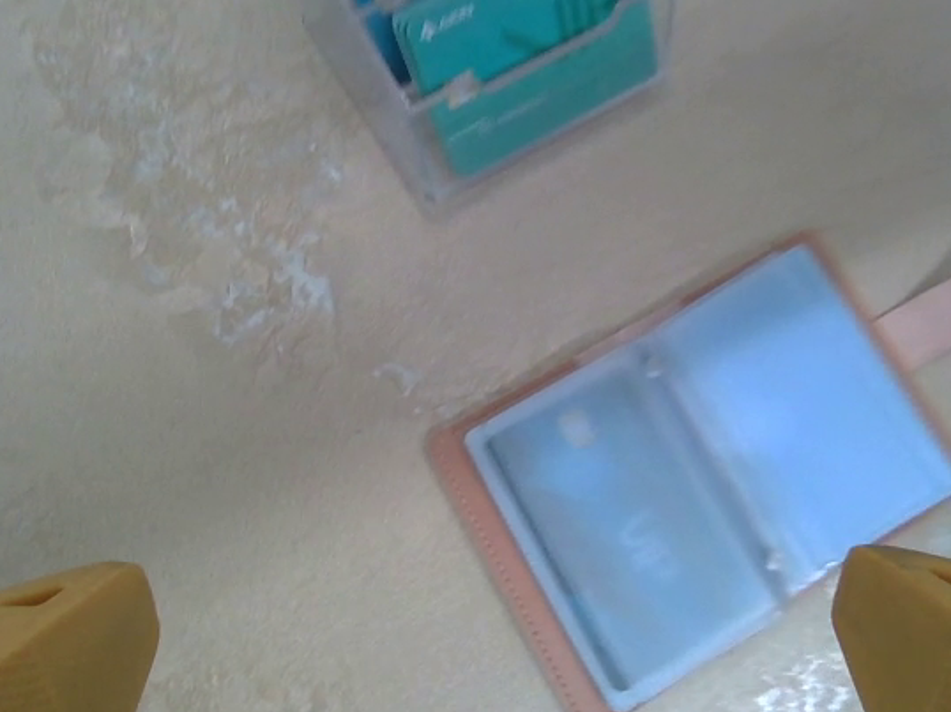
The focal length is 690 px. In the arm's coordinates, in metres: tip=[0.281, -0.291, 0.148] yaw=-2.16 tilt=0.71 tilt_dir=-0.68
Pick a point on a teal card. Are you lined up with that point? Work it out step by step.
Teal card: pixel (513, 13)
Going straight down, the gripper lands at: (451, 541)
Error right in the image ~ 0.015 m
Error up in the image ~ 0.164 m
Image right, in the arm's axes = (cos(yaw), sin(yaw)) = (cos(-2.16), sin(-2.16)) = (-0.556, -0.831)
Image up, in the arm's axes = (-sin(yaw), cos(yaw)) = (0.831, -0.556)
Move = error right * image right + error up * image up = 0.015 * (-0.556, -0.831) + 0.164 * (0.831, -0.556) = (0.128, -0.104) m
New position = tip + move = (0.281, -0.291) + (0.128, -0.104) = (0.409, -0.395) m
Length of the move = sqrt(0.128**2 + (-0.104)**2) = 0.165 m
Lined up (within 0.02 m)? 0.165 >= 0.02, so no
